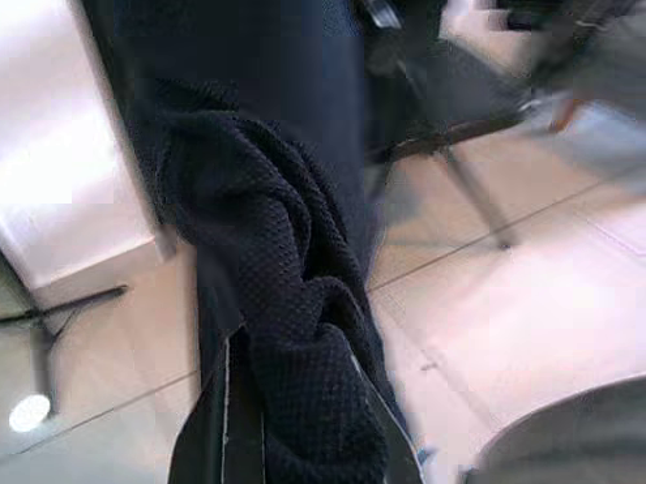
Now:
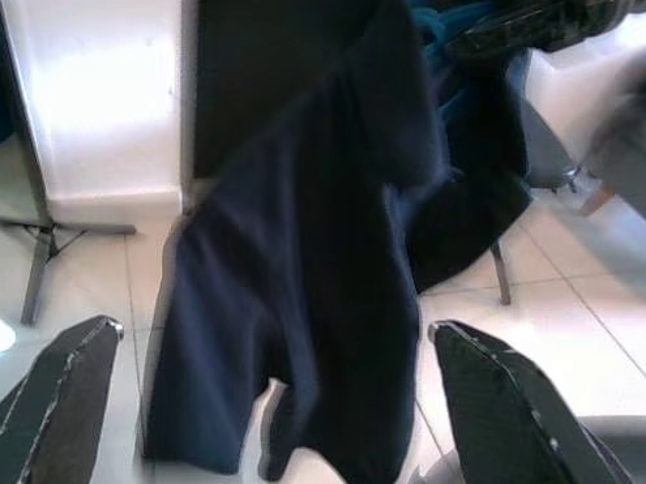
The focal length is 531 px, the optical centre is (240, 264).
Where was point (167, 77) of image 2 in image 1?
[103, 137]
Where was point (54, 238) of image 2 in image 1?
[47, 325]
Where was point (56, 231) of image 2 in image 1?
[48, 318]
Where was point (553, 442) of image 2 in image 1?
on the gripper
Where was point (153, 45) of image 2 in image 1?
[79, 116]
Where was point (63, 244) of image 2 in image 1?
[59, 327]
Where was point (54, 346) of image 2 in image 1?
on the gripper
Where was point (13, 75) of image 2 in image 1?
out of view
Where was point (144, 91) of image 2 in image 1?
[85, 158]
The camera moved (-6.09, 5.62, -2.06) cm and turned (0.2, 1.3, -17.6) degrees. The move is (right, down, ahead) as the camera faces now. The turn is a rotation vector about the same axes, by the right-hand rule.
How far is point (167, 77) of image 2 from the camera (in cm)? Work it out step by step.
Same point in image 1: (103, 137)
Lens distortion: small
Without the rotation = (103, 137) rotated by (-0.2, -1.3, 17.6) degrees = (135, 101)
Disparity in x = 135 - 167 = -32 px
Pixels from centre = 135 - 240 = -105 px
Depth = (focal length * move right - pixels from centre * move ahead) / disparity = (531 * (-6.09) - (-105) * (-2.06)) / (-32) = (-3233.79 - 216.3) / (-32) = -3450.09 / (-32) = 107.8 cm
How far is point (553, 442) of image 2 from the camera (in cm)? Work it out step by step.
Same point in image 1: it moves with the camera, so can't triangulate
Estimated depth: about 7.3 cm
